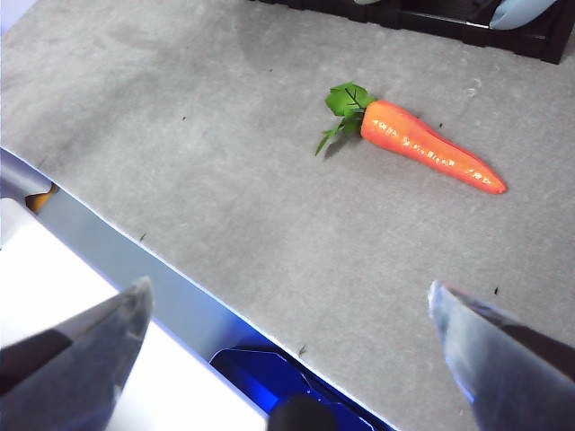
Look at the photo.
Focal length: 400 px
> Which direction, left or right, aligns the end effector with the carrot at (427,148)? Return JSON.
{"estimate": "right"}
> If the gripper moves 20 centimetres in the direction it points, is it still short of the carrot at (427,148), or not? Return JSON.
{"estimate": true}
